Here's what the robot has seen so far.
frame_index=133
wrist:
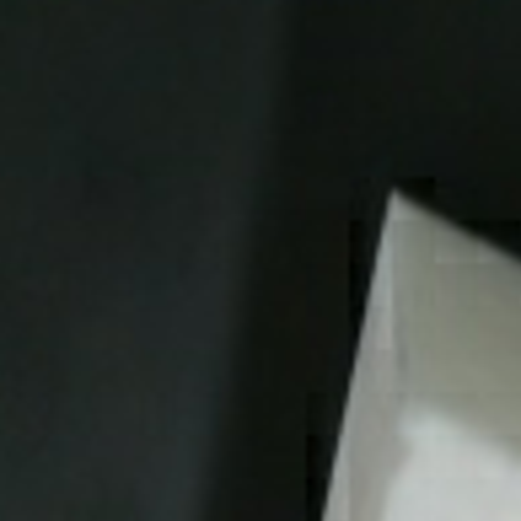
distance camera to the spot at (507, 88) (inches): 4.0
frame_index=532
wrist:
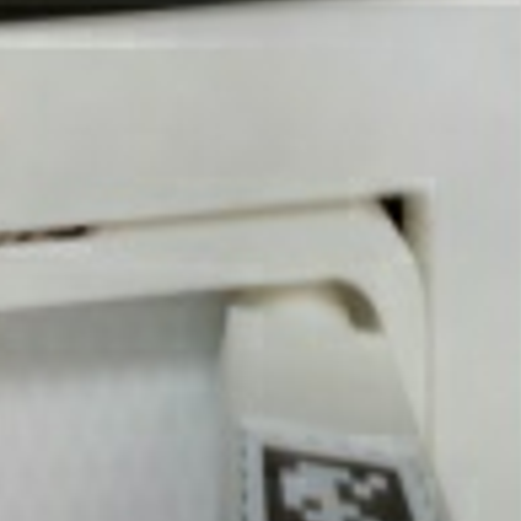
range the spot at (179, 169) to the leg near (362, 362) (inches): 1.6
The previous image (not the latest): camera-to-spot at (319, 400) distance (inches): 4.5
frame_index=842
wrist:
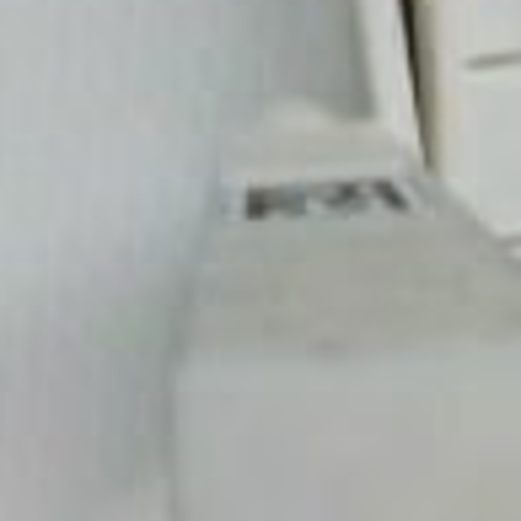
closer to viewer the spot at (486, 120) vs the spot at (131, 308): spot at (486, 120)
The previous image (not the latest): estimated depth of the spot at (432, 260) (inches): 6.4
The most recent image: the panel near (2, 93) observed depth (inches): 7.3
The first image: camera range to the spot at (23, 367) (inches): 4.6
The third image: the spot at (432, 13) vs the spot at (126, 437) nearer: spot at (432, 13)
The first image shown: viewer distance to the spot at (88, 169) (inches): 4.3
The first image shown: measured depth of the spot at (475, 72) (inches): 4.0
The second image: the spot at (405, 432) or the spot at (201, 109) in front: spot at (405, 432)
